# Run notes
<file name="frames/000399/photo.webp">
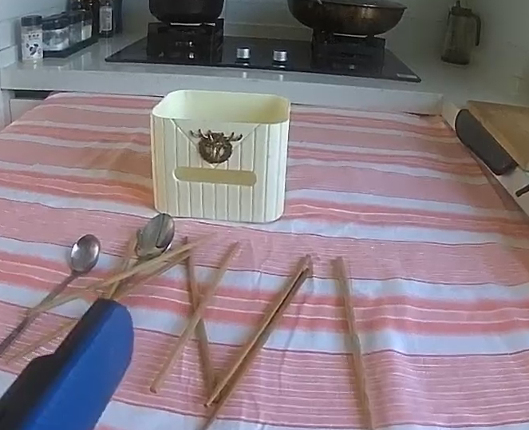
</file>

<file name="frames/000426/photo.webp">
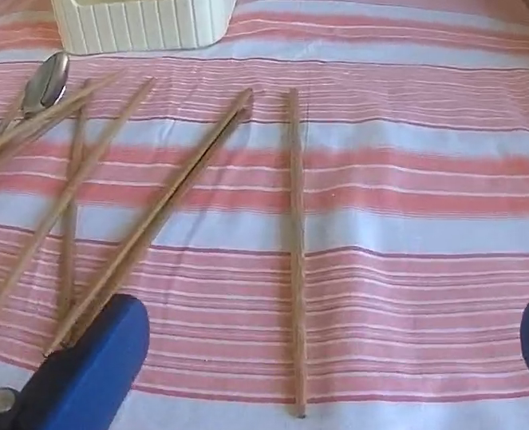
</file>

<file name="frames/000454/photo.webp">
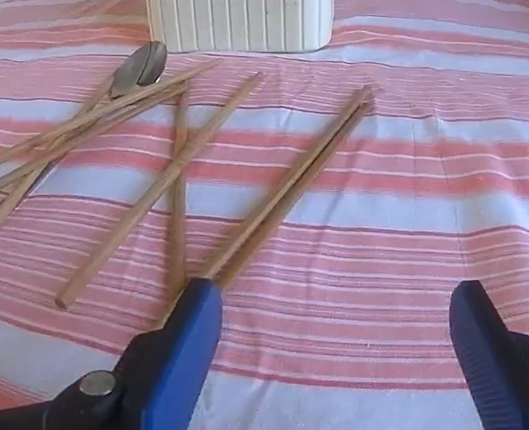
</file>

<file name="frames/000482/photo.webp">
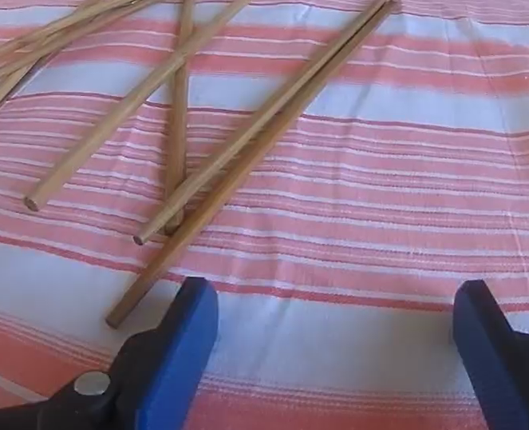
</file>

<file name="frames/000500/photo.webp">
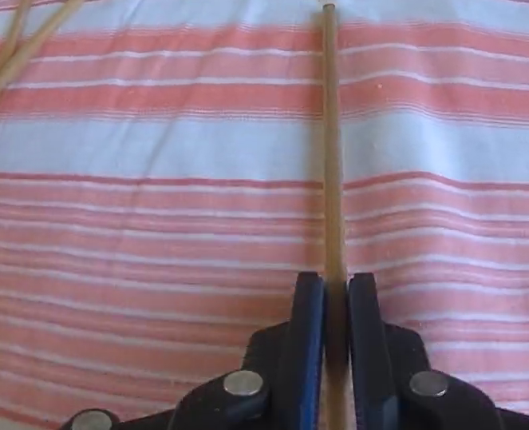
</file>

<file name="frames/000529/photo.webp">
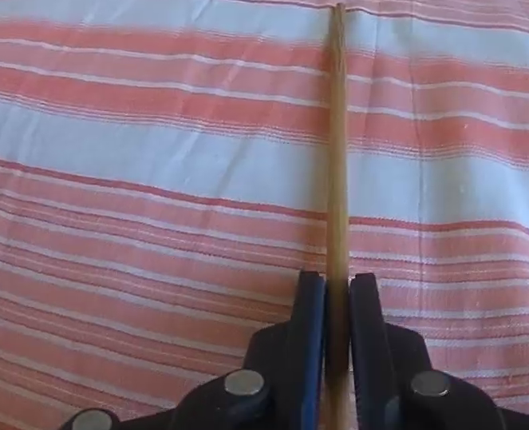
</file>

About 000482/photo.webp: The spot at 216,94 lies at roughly 20.2 centimetres from the camera.
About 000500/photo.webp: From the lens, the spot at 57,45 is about 20.4 centimetres away.
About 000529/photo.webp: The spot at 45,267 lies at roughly 13.5 centimetres from the camera.
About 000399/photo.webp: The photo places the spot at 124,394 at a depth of 35.0 centimetres.
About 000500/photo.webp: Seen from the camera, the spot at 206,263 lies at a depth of 13.9 centimetres.
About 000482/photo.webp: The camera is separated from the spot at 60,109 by 19.9 centimetres.
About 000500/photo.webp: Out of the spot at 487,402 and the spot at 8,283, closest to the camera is the spot at 487,402.
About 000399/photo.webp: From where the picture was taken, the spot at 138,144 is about 78.5 centimetres away.
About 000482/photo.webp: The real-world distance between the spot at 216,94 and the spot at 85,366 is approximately 12.7 centimetres.
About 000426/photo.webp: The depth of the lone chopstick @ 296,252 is 25.3 centimetres.
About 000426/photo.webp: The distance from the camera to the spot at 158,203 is 28.0 centimetres.
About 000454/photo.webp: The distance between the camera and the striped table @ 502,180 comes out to 23.8 centimetres.
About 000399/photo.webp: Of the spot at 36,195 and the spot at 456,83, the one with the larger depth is the spot at 456,83.
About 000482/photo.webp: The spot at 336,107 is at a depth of 19.0 centimetres.
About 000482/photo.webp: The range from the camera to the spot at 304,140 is 17.5 centimetres.
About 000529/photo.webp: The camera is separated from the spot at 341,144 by 15.3 centimetres.
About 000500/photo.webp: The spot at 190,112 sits 17.2 centimetres from the camera.
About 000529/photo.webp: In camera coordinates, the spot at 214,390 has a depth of 7.8 centimetres.
